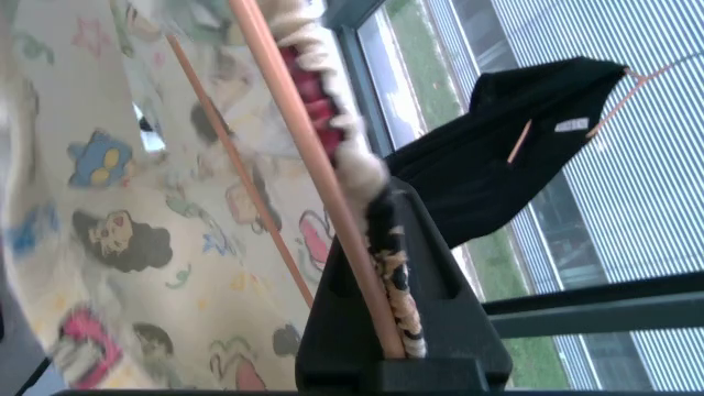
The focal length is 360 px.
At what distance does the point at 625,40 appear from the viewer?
3.593ft

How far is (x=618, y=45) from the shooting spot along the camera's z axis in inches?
43.58

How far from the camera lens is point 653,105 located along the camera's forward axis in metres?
1.057

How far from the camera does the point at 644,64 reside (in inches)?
42.03

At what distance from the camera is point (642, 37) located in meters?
1.066
